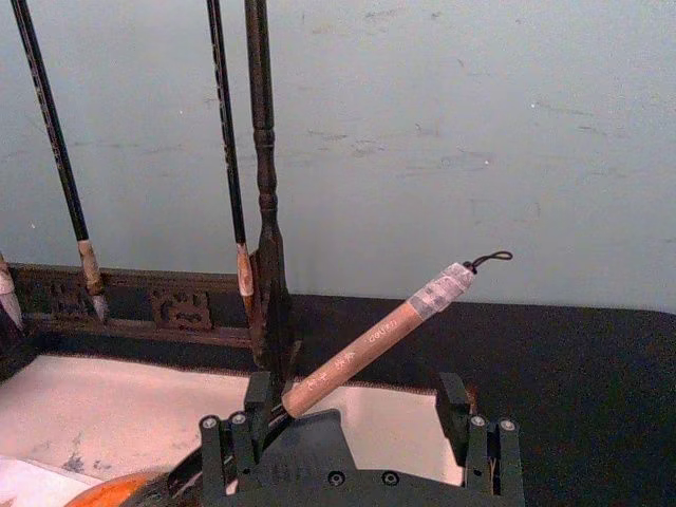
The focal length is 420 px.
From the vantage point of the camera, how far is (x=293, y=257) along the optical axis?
0.490 metres

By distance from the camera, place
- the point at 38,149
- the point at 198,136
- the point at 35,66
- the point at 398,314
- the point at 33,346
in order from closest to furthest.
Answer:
1. the point at 398,314
2. the point at 35,66
3. the point at 33,346
4. the point at 198,136
5. the point at 38,149

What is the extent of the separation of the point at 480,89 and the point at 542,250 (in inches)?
7.06

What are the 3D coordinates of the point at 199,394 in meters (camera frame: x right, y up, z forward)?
(-0.113, -0.117, 0.343)

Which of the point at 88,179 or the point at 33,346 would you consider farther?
the point at 88,179

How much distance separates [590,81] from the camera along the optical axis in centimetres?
36.8

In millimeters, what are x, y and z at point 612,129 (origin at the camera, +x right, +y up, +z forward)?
(255, 115, 380)

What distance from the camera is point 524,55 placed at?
368mm

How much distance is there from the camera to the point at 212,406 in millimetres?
330

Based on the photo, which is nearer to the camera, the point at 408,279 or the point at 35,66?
the point at 35,66

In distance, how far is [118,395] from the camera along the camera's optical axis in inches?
13.58

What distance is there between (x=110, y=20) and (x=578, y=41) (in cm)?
44.5

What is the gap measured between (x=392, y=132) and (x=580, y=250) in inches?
9.08

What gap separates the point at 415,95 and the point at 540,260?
8.54 inches

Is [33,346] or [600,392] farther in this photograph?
[33,346]

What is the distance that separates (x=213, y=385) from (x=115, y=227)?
27.8cm

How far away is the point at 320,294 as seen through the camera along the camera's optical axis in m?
0.503

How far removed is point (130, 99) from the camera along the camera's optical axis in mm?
447

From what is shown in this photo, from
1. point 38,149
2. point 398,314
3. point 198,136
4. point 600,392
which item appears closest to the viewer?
point 398,314

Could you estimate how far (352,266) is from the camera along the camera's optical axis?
48.2 cm

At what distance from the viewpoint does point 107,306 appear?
1.063 ft

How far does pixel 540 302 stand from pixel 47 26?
604mm

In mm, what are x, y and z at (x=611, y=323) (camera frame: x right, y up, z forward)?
(274, -70, 411)
